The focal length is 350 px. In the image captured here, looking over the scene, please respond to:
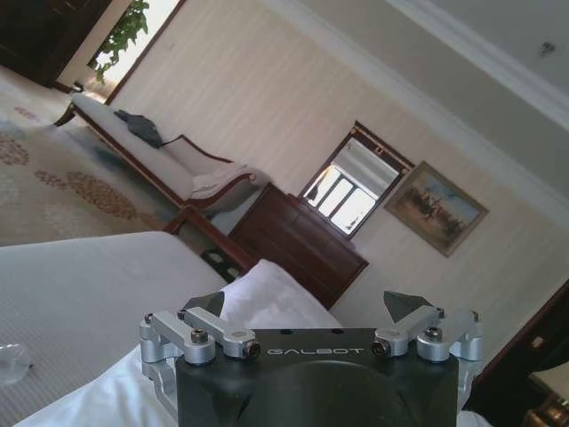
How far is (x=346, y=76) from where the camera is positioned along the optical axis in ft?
11.851

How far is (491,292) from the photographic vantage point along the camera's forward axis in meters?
3.419

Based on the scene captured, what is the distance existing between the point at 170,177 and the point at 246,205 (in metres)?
0.808

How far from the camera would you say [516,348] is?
3263 mm

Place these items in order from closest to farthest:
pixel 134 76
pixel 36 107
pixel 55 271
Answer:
pixel 55 271
pixel 36 107
pixel 134 76

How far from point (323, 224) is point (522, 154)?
6.232ft

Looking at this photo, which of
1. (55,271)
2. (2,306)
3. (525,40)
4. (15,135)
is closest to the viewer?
(2,306)

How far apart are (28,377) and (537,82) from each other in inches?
120.22

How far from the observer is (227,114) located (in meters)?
3.770

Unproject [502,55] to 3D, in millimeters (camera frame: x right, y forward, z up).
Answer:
(1492, 2399, 1123)

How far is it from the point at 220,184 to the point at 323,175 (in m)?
1.106

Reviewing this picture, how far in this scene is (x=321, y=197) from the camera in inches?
142.09

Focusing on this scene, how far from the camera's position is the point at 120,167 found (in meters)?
3.472

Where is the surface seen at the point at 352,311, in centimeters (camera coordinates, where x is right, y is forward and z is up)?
(67.7, 359.0, -95.7)

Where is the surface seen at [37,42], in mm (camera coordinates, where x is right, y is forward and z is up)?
(-2683, 3753, 1901)

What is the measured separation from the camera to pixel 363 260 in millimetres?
3135

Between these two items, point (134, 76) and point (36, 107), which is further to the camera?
point (134, 76)

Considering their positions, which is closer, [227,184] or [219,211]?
[227,184]

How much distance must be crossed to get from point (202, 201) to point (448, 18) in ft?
7.613

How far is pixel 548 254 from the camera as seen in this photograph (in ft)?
11.006

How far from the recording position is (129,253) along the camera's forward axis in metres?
1.247

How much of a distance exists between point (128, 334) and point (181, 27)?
3.883m

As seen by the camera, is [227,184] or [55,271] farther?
[227,184]
